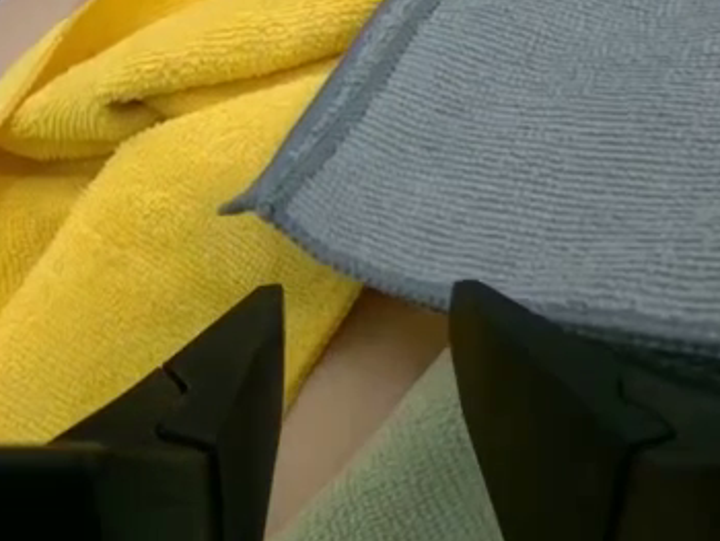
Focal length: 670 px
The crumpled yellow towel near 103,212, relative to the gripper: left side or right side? Left.
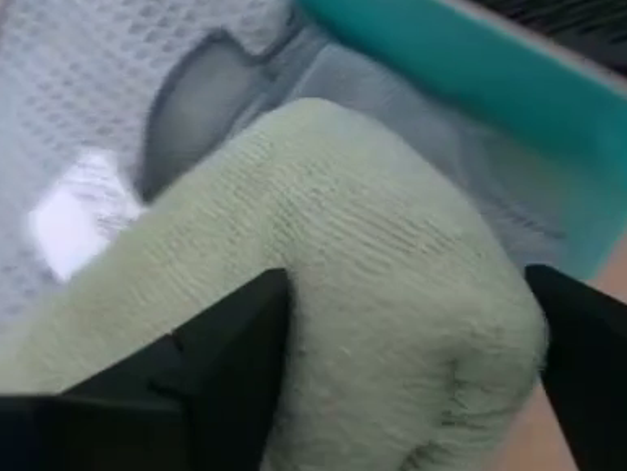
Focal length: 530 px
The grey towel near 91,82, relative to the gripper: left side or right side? Left.
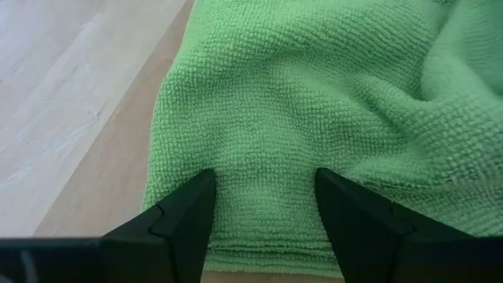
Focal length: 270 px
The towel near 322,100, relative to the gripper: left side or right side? Right.
